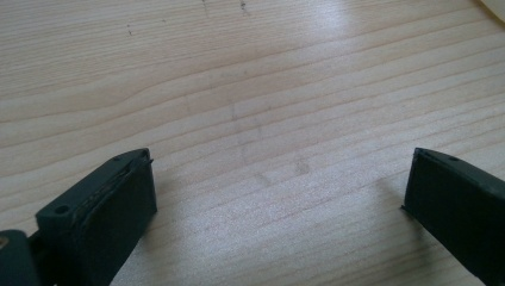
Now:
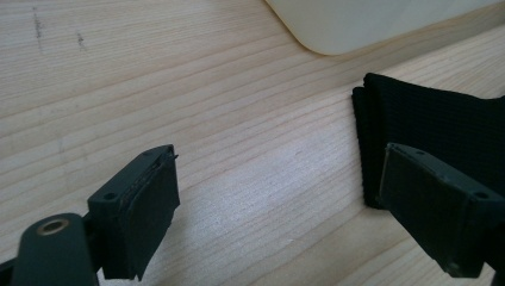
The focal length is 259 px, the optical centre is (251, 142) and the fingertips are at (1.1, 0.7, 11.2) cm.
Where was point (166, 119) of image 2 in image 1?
[342, 97]
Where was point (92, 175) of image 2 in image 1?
[268, 149]
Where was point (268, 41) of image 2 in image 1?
[453, 16]
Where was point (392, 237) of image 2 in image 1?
out of view
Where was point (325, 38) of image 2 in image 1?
out of view
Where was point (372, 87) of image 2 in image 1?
out of view
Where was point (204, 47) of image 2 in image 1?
[375, 19]
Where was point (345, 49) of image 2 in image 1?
out of view
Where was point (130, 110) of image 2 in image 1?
[301, 82]
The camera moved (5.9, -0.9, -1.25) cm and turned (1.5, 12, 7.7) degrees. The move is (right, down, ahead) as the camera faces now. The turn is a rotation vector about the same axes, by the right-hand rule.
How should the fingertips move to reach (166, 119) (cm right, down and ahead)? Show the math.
Same point in image 1: (342, 97)
Lens distortion: small
With the camera's turn undone = (342, 97) rotated by (-1.5, -12, -7.7) degrees = (278, 98)
Shift in x = 278 - 166 = 112 px
Pixels from centre = 278 - 251 = 27 px
Depth = (focal length * move right - pixels from centre * move ahead) / shift = (259 * 5.9 - 27 * (-1.25)) / 112 = (1528.1 - (-33.75)) / 112 = 1561.85 / 112 = 13.9 cm
Right of the camera = (x - centre x) * depth / focal length = (166 - 251) * 13.9 / 259 = -4.6 cm
Down from the camera = (y - centre y) * depth / focal length = (119 - 142) * 13.9 / 259 = -1.2 cm
From the fingertips = (right, down, depth) - fingertips = (-4.6, -1.2, 13.9) - (1.1, 0.7, 11.2) = (-5.7, -1.9, 2.7) cm
Is that point where the fingertips would close? no
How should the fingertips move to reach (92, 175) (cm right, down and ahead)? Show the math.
Same point in image 1: (268, 149)
Lens distortion: small
With the camera's turn undone = (268, 149) rotated by (-1.5, -12, -7.7) degrees = (215, 157)
Shift in x = 215 - 92 = 123 px
Pixels from centre = 215 - 251 = -36 px
Depth = (focal length * move right - pixels from centre * move ahead) / shift = (259 * 5.9 - (-36) * (-1.25)) / 123 = (1528.1 - 45) / 123 = 1483.1 / 123 = 12.1 cm
Right of the camera ~ -7.6 cm
Down from the camera ~ 1.6 cm
From the fingertips = (right, down, depth) - fingertips = (-7.6, 1.6, 12.1) - (1.1, 0.7, 11.2) = (-8.7, 0.9, 0.9) cm
Is that point where the fingertips would close? no
